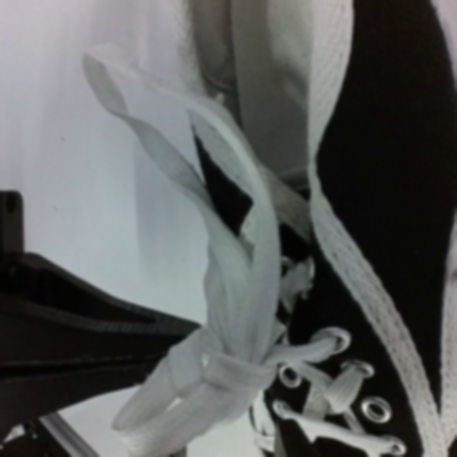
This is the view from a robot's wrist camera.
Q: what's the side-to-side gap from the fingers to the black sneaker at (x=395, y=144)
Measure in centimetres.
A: 3.1 cm right
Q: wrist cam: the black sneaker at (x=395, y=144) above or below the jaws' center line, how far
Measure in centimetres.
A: 7.6 cm up
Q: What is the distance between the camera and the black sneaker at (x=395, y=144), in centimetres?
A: 6.4 cm
